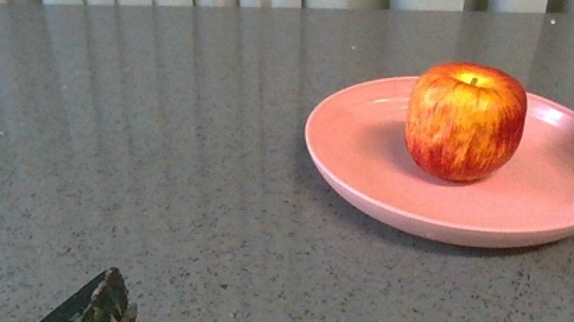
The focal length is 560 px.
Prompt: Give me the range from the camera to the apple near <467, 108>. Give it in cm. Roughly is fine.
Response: About 31 cm.

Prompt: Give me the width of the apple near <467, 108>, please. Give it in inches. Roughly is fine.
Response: About 3 in.

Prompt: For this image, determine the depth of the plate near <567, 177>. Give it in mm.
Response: About 349 mm.

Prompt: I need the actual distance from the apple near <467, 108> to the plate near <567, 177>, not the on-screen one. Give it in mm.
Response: About 96 mm.

